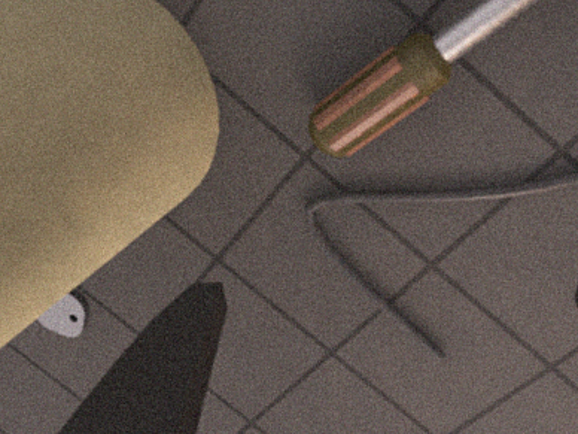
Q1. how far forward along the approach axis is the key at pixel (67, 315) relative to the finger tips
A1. roughly 0.066 m

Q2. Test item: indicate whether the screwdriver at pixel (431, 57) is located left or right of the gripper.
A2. right

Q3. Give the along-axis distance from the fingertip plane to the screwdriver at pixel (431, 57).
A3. roughly 0.044 m

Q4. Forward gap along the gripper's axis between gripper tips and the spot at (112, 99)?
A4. roughly 0.028 m

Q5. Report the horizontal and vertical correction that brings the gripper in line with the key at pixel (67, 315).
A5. left by 0.130 m; down by 0.079 m

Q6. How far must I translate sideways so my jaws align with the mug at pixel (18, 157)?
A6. left by 0.074 m

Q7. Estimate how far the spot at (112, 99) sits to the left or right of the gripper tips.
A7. left by 0.068 m

